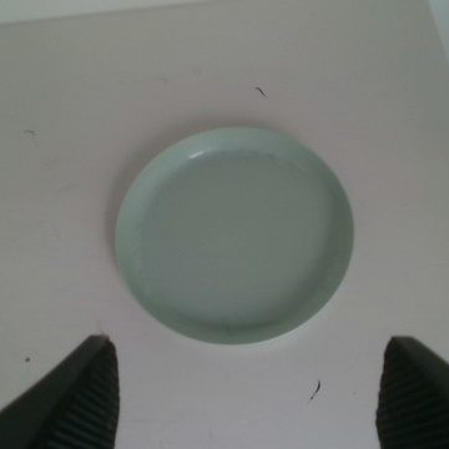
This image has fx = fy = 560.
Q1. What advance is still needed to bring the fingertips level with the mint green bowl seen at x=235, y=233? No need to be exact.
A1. roughly 13 in

